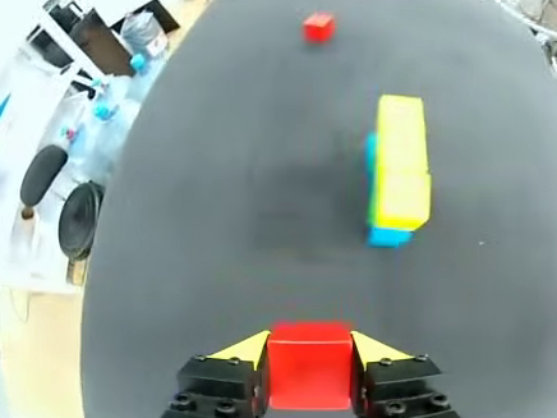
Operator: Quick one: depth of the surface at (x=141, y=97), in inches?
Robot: 39.7in
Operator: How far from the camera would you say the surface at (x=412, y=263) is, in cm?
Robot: 21.8cm
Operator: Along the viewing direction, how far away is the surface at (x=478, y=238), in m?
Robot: 0.208m
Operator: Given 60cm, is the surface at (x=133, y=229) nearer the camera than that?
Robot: yes
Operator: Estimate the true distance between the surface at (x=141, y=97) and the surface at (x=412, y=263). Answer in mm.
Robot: 1209mm
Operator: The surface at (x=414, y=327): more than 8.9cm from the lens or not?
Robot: yes
